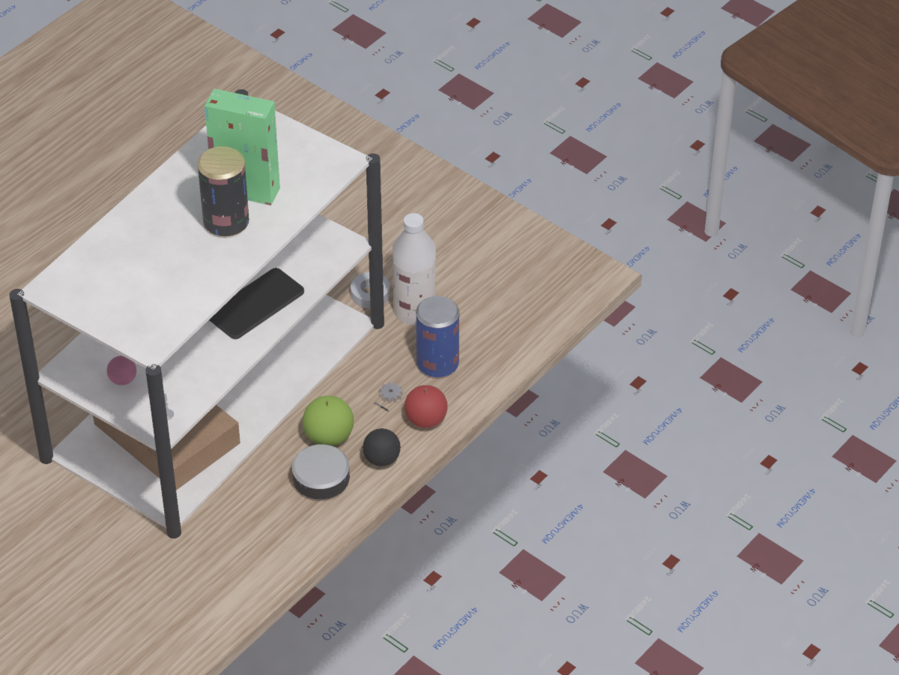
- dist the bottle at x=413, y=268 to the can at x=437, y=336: 0.12 metres
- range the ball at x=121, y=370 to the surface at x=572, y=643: 1.14 metres
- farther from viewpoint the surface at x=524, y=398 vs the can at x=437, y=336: the surface at x=524, y=398
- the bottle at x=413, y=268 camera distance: 3.83 metres
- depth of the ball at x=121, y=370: 3.57 metres
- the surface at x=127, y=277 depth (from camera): 3.50 metres
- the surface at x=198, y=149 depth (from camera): 3.68 metres
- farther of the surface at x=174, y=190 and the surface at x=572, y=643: the surface at x=572, y=643
